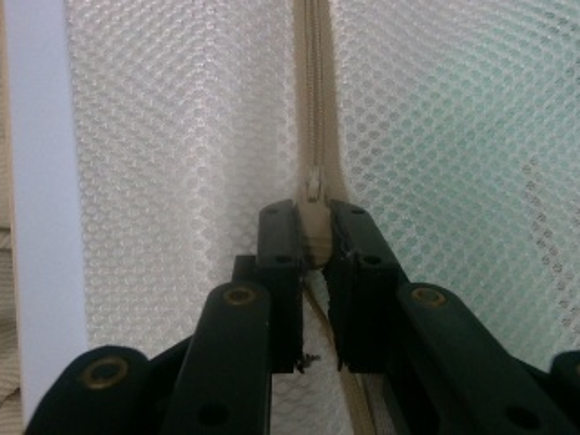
Check the photo: how much farther is pixel x=452, y=40 than the beige zipper slider at x=314, y=225 (m)? -> Approx. 0.035m.
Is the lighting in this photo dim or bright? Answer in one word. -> Dim
Check whether the distance from the camera to pixel x=136, y=58 is below 0.08m. (yes/no) -> No.
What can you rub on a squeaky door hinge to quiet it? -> A little oil
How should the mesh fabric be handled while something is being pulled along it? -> Keep it flat and taut, and pull gently so that it doesn't bunch up or snag.
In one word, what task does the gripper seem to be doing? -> Zipping
Tell me the distance between the beige zipper slider at x=314, y=225 and pixel x=267, y=301. Measure in m. -> Approx. 0.034m.
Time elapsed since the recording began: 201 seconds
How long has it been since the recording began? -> It has been 201 seconds since the recording began.
